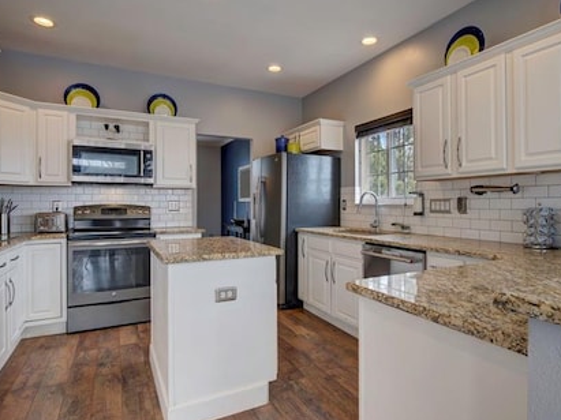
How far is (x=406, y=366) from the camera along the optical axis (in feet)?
3.06

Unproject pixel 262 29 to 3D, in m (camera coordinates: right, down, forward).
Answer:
(-0.15, -1.62, 3.07)

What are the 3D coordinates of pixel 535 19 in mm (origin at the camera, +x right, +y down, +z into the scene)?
(1705, -1273, 2207)

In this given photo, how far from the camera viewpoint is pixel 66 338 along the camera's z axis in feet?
10.3

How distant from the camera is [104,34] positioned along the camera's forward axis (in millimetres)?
3205

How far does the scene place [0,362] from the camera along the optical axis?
2.46 meters

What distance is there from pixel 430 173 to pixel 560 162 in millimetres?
885

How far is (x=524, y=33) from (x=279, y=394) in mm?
2769

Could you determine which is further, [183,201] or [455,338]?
[183,201]

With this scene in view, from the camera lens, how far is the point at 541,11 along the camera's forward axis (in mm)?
2181

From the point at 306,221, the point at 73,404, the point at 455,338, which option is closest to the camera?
the point at 455,338

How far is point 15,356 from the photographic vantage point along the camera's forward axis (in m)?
2.80

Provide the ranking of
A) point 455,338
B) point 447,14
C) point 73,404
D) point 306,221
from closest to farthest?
point 455,338
point 73,404
point 447,14
point 306,221

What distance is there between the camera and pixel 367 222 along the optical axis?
12.4 feet

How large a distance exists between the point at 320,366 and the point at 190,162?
262 centimetres

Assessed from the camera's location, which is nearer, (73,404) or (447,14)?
(73,404)

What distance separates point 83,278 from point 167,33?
7.77 feet

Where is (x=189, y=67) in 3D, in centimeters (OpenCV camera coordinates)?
(-102, -161, 392)

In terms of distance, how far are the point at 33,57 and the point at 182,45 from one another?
1.61 meters

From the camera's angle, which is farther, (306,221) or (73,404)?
(306,221)

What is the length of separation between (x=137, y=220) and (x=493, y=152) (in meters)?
3.42

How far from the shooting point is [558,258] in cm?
174

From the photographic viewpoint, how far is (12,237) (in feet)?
10.1
